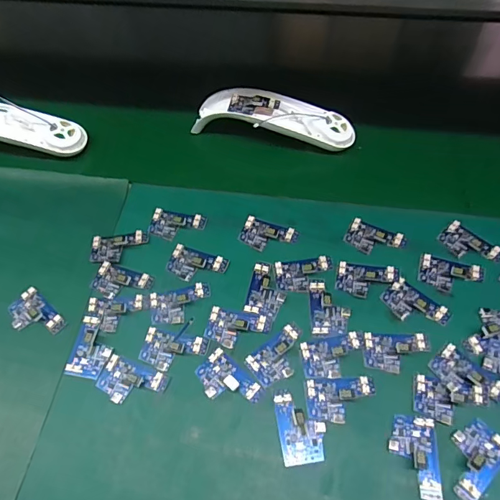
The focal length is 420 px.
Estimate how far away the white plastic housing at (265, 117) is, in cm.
51.1
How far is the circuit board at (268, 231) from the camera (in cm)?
43.9
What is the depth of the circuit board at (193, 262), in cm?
42.5
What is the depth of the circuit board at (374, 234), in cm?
42.9
